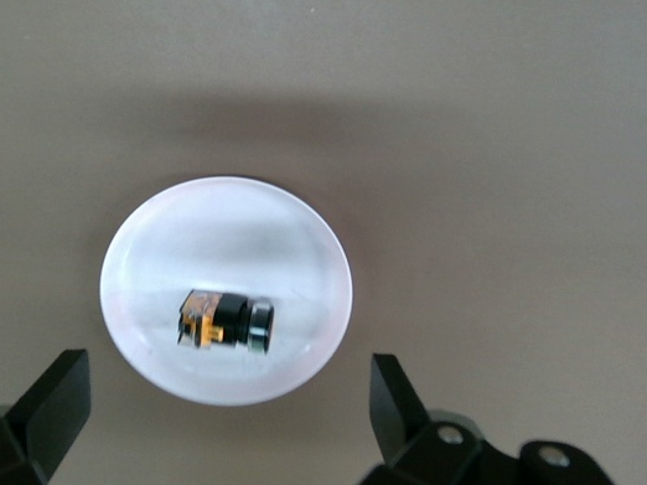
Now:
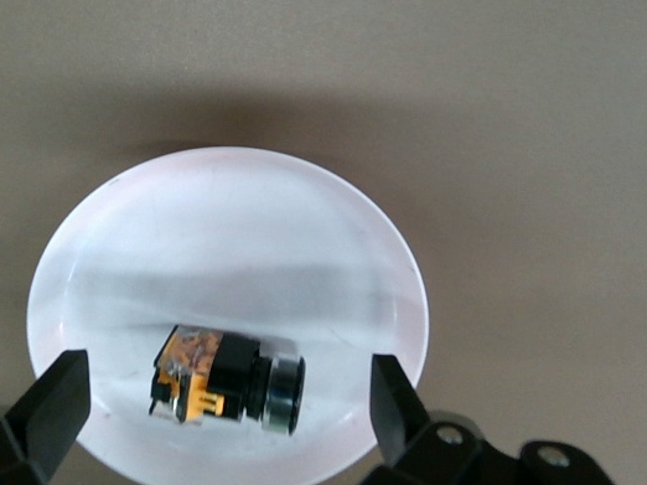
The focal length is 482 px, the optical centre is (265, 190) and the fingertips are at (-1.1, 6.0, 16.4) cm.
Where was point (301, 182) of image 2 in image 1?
[269, 197]
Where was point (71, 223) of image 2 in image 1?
[125, 227]
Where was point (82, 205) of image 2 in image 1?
[131, 217]
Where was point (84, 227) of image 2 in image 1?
[132, 229]
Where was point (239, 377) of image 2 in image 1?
[232, 317]
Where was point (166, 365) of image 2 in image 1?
[187, 311]
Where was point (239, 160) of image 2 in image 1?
[228, 185]
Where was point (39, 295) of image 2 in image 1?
[106, 272]
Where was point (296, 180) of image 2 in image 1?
[266, 196]
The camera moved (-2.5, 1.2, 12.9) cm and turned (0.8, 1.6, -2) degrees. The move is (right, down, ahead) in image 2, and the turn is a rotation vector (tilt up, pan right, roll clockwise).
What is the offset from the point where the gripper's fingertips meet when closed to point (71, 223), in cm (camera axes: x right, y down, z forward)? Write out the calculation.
Match in image 1: (125, 227)
Lens distortion: small
Corrected for the turn = (125, 227) rotated by (-0.8, -1.6, 2) degrees = (109, 229)
Parallax in x = 109 - 71 = 38 px
Pixels from centre = 109 - 265 = -156 px
Depth = (focal length * move right - pixels from centre * move ahead) / parallax = (482 * (-2.5) - (-156) * 12.9) / 38 = (-1205 - (-2012.4)) / 38 = 807.4 / 38 = 21.2 cm
Right of the camera = (x - centre x) * depth / focal length = (71 - 265) * 21.2 / 482 = -8.5 cm
Down from the camera = (y - centre y) * depth / focal length = (223 - 190) * 21.2 / 482 = 1.5 cm
Offset = (right, down, depth) - fingertips = (-8.5, 1.5, 21.2) - (-1.1, 6.0, 16.4) = (-7.4, -4.5, 4.8) cm
Would the fingertips close on that exact spot? no
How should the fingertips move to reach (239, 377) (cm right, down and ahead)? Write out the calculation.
Match in image 1: (232, 317)
Lens distortion: small
Corrected for the turn = (232, 317) rotated by (-0.8, -1.6, 2) degrees = (214, 323)
Parallax in y = 323 - 377 = -54 px
Pixels from centre = 323 - 190 = 133 px
Depth = (focal length * move down - pixels from centre * move ahead) / parallax = (482 * 1.2 - 133 * 12.9) / (-54) = (578.4 - 1715.7) / (-54) = -1137.3 / (-54) = 21.1 cm
Right of the camera = (x - centre x) * depth / focal length = (239 - 265) * 21.1 / 482 = -1.1 cm
Down from the camera = (y - centre y) * depth / focal length = (377 - 190) * 21.1 / 482 = 8.2 cm
Offset = (right, down, depth) - fingertips = (-1.1, 8.2, 21.1) - (-1.1, 6.0, 16.4) = (0.0, 2.2, 4.7) cm
Would the fingertips close on that exact spot? no
